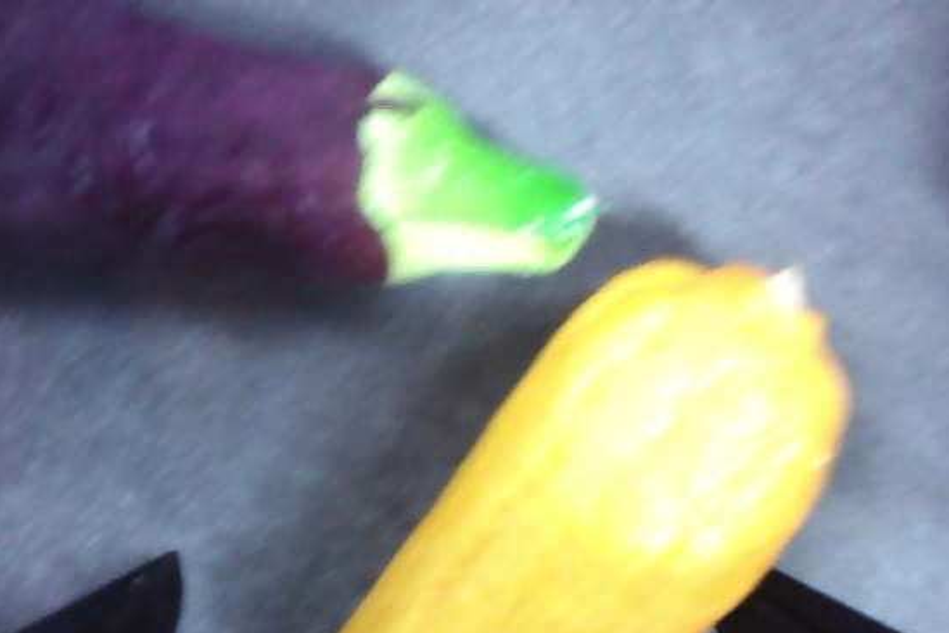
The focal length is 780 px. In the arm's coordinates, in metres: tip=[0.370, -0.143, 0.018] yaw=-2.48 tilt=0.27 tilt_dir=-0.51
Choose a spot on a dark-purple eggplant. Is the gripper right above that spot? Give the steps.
Dark-purple eggplant: pixel (106, 156)
Spot straight below the gripper: (446, 574)
Error right in the image ≈ -0.042 m
Error up in the image ≈ 0.065 m
Image right, in the arm's axes = (cos(yaw), sin(yaw)) = (cos(-2.48), sin(-2.48)) = (-0.789, -0.614)
Image up, in the arm's axes = (-sin(yaw), cos(yaw)) = (0.614, -0.789)
Move = error right × image right + error up × image up = -0.042 × (-0.789, -0.614) + 0.065 × (0.614, -0.789) = (0.073, -0.025) m
Goal = tip + move = (0.370, -0.143) + (0.073, -0.025) = (0.443, -0.168) m
Distance to move = √(0.073² + (-0.025)²) = 0.077 m
Lined up (within 0.02 m)? 0.077 ≥ 0.02, so no
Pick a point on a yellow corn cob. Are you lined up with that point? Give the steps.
Yellow corn cob: pixel (571, 588)
Spot straight below the gripper: (446, 574)
Error right in the image ≈ 0.019 m
Error up in the image ≈ 0.008 m
Image right, in the arm's axes = (cos(yaw), sin(yaw)) = (cos(-2.48), sin(-2.48)) = (-0.789, -0.614)
Image up, in the arm's axes = (-sin(yaw), cos(yaw)) = (0.614, -0.789)
Move = error right × image right + error up × image up = 0.019 × (-0.789, -0.614) + 0.008 × (0.614, -0.789) = (-0.010, -0.018) m
Goal = tip + move = (0.370, -0.143) + (-0.010, -0.018) = (0.360, -0.161) m
Distance to move = √((-0.010)² + (-0.018)²) = 0.021 m
Lined up (within 0.02 m)? 0.021 ≥ 0.02, so no
